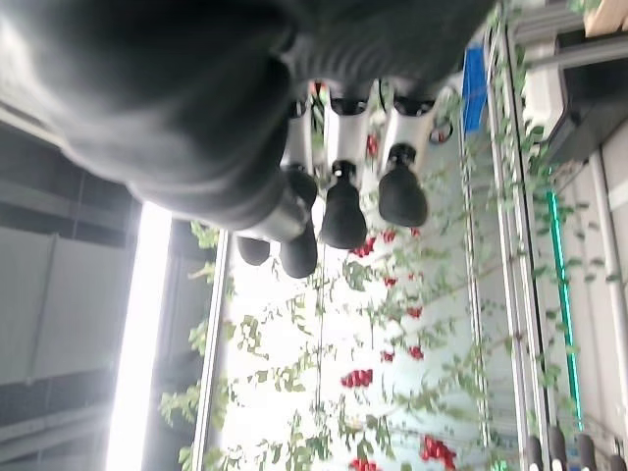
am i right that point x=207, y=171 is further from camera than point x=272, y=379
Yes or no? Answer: No
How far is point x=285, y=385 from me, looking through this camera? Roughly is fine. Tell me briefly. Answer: Point x=285, y=385 lies at roughly 32 inches from the camera.
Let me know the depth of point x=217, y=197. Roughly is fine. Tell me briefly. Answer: The distance from the camera to point x=217, y=197 is 3 inches.
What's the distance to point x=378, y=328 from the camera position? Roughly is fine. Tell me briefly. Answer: Point x=378, y=328 sits 31 inches from the camera.
